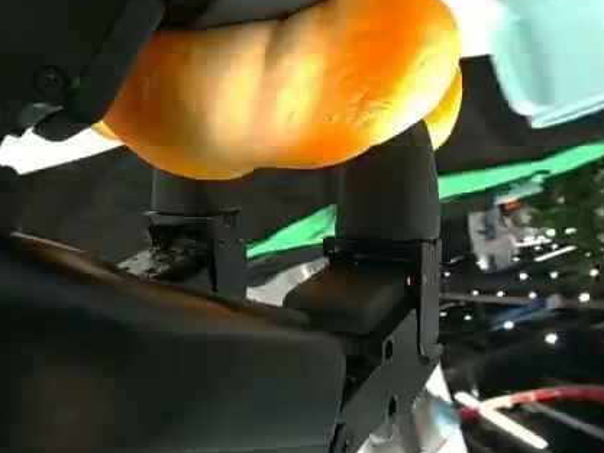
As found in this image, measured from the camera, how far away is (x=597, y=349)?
4648mm

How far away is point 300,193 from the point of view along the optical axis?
835 mm

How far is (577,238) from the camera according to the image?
4.212 metres

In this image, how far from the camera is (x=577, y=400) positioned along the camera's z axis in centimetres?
459.7

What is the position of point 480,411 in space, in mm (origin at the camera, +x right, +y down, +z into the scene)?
(1608, 1673, 5081)

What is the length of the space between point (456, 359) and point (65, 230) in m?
4.838

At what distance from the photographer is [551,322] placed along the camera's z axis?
4.896 metres

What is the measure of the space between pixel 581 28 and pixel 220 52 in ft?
1.088

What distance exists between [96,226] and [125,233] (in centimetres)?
3.9

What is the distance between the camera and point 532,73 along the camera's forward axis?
1.160 ft

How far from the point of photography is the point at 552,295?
4861mm

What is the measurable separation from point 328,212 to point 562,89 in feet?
1.717

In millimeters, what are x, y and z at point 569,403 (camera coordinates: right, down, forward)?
(2240, 1482, 4642)

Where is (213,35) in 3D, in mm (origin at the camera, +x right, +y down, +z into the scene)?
(-13, -29, 87)

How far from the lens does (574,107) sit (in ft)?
1.136

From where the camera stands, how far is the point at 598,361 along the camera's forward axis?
4632 millimetres
